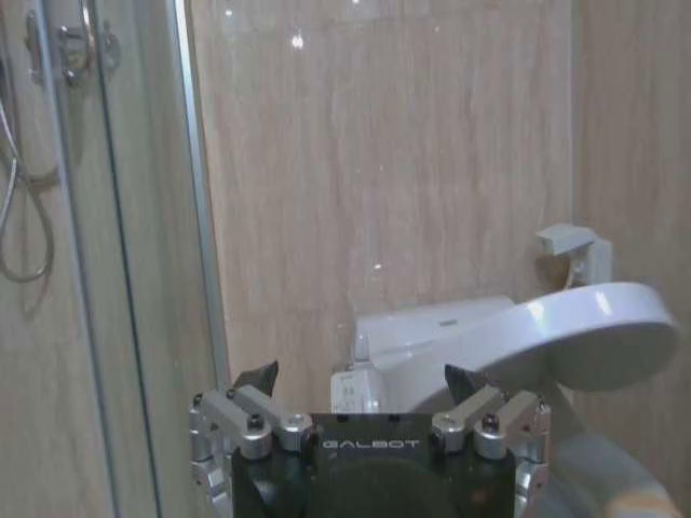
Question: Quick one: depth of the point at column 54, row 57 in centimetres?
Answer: roughly 52.4 cm

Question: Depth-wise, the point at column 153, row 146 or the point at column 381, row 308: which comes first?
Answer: the point at column 153, row 146

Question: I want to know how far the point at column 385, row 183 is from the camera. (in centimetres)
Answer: roughly 99.6 cm

